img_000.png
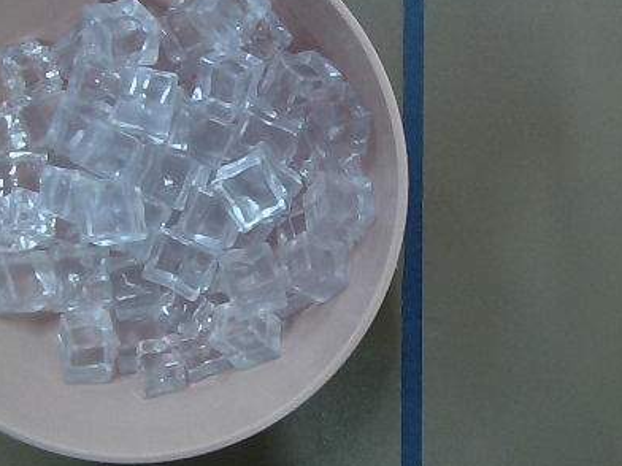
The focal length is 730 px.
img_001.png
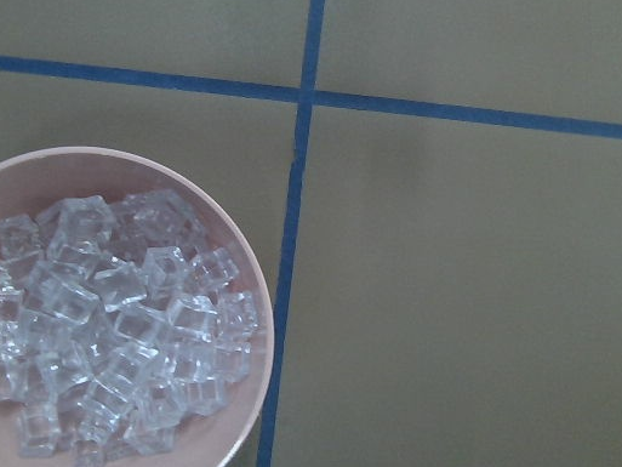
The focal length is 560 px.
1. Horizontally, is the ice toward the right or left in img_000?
left
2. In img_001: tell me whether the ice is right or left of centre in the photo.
left
